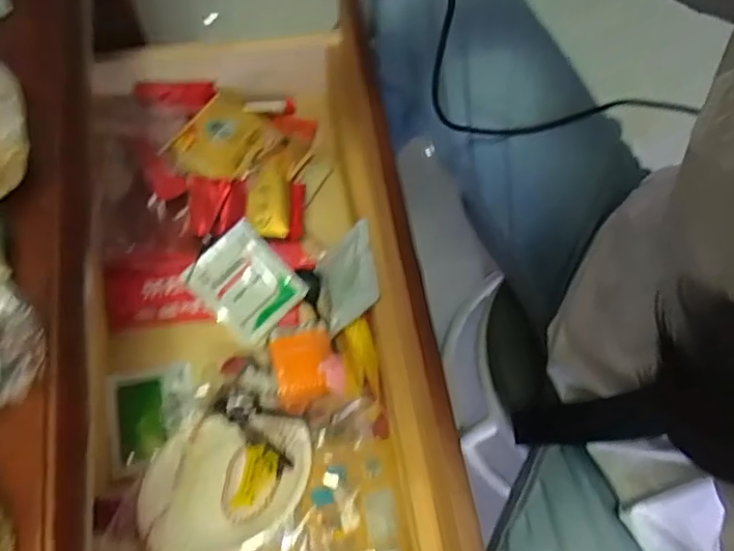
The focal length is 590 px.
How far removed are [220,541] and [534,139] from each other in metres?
0.410

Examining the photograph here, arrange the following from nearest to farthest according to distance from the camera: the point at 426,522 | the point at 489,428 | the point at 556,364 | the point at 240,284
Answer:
the point at 426,522
the point at 556,364
the point at 240,284
the point at 489,428

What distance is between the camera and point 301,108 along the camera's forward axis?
61.3 cm

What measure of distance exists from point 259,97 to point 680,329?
0.462 m

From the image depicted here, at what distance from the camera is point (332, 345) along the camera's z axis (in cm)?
51.3

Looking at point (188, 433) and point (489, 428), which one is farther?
point (489, 428)

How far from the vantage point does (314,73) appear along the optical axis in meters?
0.622

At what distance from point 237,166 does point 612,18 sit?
0.346 m

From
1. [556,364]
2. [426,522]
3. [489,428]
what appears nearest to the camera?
[426,522]

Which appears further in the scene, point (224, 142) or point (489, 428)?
point (489, 428)

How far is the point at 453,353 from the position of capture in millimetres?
773

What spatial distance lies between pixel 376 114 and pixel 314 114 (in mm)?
239

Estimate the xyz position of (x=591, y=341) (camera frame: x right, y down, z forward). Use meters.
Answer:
(0.162, 0.048, 0.427)

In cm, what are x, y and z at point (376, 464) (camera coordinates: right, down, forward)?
(0.8, 15.0, 47.0)

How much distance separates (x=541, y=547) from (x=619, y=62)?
15.21 inches

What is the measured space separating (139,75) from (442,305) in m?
0.445

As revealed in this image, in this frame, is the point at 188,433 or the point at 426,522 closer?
the point at 426,522

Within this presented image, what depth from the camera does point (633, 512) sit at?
40.8cm

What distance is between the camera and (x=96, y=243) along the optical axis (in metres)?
0.496

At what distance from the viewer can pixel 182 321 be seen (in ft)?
1.736

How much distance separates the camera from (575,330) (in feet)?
1.472

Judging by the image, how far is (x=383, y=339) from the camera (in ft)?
1.503

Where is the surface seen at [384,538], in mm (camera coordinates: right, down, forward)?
(13, 201, 452)
